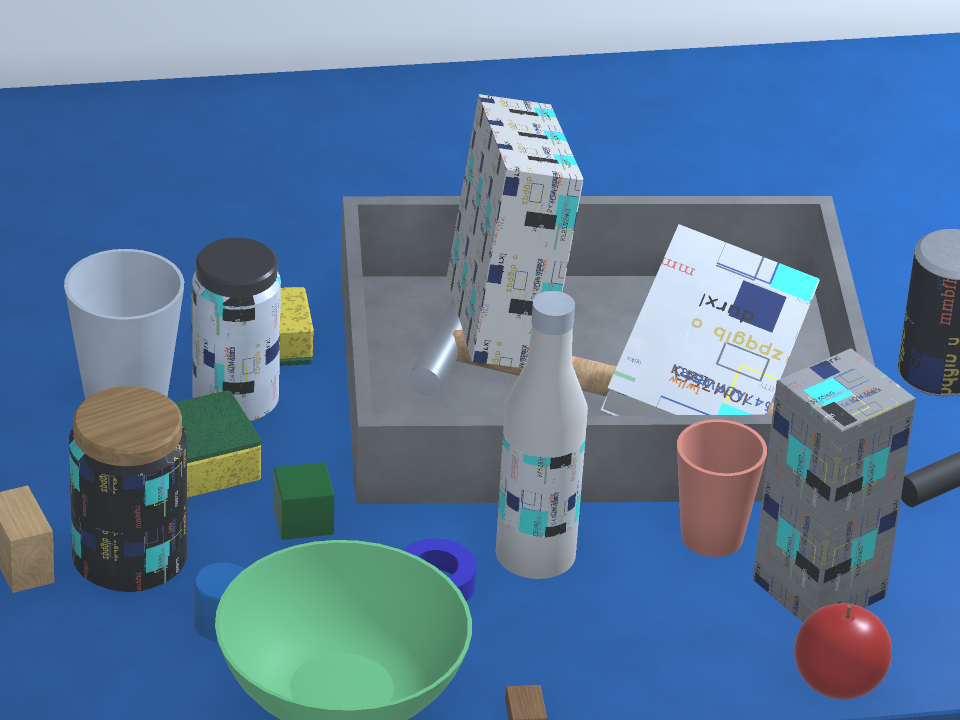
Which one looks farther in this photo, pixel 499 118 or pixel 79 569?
pixel 499 118

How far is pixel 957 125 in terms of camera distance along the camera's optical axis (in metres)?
3.197

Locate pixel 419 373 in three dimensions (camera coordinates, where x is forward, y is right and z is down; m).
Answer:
(2.837, -0.047, 0.011)

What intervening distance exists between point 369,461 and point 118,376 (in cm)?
21.1

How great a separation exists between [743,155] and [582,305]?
274 millimetres

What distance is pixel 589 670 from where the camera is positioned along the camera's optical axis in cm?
260.5

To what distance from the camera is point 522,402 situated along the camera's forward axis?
2.601 m

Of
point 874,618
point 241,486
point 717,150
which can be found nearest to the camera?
point 874,618

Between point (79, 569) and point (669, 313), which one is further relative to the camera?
point (669, 313)

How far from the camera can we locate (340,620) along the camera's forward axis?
2.613 meters

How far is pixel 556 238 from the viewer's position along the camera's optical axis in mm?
2717

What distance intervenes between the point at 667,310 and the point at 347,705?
459mm

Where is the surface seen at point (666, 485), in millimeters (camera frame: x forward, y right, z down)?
(2752, 141, 95)

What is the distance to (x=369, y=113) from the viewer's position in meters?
3.169

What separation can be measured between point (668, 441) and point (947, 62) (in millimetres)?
703

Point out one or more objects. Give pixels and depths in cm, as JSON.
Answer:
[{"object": "block", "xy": [25, 541], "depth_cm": 262.0}]

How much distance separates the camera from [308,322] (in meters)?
2.864

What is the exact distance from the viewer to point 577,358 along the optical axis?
2854 mm
